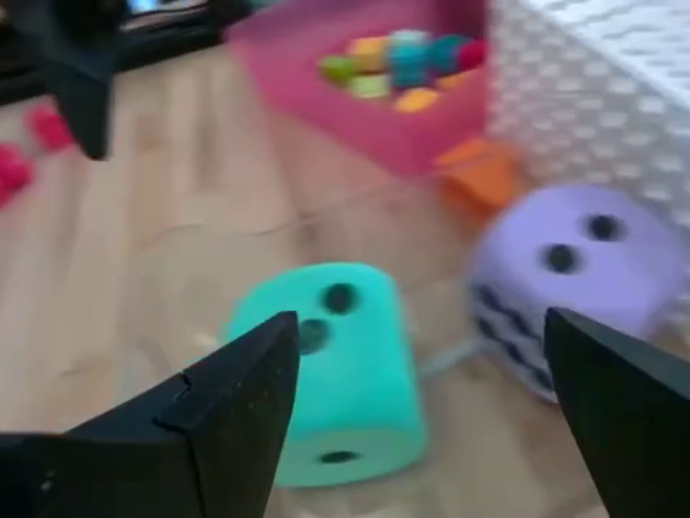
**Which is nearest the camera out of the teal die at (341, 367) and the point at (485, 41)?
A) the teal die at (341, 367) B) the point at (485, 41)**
A) the teal die at (341, 367)

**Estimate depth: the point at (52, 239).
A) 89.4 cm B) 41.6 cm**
B) 41.6 cm

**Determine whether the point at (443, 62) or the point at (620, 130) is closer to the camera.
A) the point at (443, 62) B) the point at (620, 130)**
B) the point at (620, 130)

